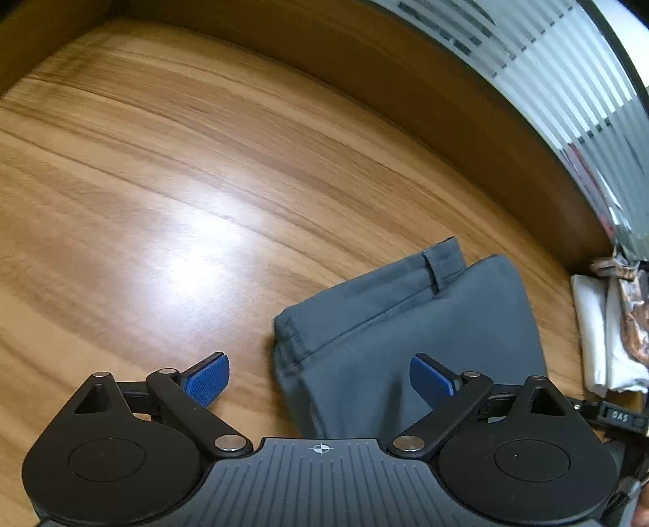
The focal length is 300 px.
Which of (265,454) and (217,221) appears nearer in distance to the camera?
(265,454)

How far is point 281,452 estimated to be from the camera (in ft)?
0.18

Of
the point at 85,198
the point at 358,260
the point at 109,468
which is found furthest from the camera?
the point at 358,260

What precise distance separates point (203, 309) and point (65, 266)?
0.09 metres

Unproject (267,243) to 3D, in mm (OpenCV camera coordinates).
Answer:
(-37, -22, 198)

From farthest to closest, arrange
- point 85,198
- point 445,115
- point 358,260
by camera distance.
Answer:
point 445,115
point 358,260
point 85,198

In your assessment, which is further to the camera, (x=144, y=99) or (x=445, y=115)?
(x=445, y=115)

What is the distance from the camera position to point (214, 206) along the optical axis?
0.19 meters

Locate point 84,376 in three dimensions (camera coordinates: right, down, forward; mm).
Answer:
(-124, 52, 112)

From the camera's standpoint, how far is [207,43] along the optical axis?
253mm

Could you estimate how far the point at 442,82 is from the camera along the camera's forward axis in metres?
0.28

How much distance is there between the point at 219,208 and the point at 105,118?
0.442ft

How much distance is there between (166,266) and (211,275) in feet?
0.09

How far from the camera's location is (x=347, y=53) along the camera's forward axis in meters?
0.28

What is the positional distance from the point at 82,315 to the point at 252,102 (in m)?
0.24

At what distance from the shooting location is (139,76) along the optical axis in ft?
0.65

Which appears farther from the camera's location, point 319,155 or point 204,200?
point 319,155

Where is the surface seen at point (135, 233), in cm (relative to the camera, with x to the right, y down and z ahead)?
(-11.4, -2.6, 15.5)

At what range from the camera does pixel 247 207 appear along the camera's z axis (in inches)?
7.92

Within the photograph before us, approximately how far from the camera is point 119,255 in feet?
0.48

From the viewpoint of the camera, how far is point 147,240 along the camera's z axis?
0.517 feet

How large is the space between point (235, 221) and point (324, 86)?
8.98 inches
